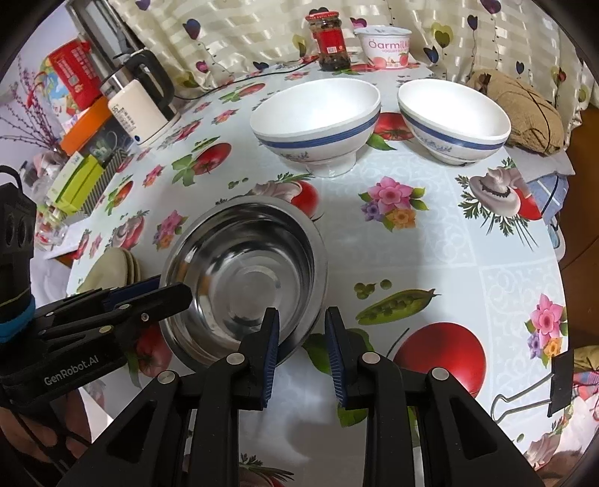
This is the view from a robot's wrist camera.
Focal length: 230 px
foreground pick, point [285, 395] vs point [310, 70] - point [285, 395]
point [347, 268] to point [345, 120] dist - 10.3 cm
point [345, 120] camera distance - 13.0 cm
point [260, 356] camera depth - 8.1 cm
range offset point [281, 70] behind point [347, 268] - 26.6 cm
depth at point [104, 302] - 12.1 cm
